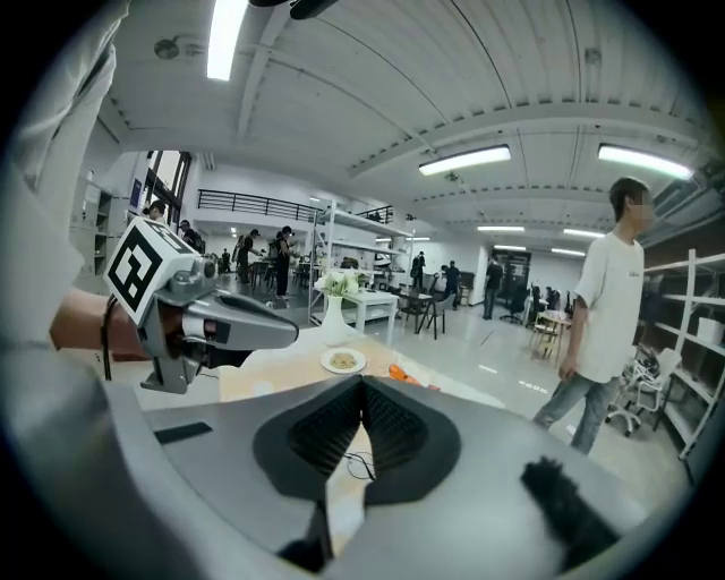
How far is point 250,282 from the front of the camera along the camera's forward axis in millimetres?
3708

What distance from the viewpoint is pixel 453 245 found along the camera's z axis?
5125 mm

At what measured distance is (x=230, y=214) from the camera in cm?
430.8

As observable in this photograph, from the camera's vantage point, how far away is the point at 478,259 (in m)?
4.880

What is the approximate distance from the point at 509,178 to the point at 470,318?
11.118 feet

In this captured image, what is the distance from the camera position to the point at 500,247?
499.1 centimetres

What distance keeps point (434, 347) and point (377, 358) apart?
7.439 ft

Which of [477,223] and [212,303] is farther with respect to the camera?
[477,223]

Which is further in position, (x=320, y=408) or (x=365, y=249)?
(x=365, y=249)

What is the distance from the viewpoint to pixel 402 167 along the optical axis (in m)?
2.543

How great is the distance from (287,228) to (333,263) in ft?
4.287

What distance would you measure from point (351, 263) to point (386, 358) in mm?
2536

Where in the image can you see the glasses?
(360, 463)

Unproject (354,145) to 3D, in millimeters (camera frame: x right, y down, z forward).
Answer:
(-183, -2200, 2090)

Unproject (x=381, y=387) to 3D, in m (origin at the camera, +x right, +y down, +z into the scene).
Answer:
(0.009, 0.056, 0.091)

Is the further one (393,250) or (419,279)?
(419,279)

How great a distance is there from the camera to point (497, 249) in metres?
5.061

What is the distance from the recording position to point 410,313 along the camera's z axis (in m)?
3.192
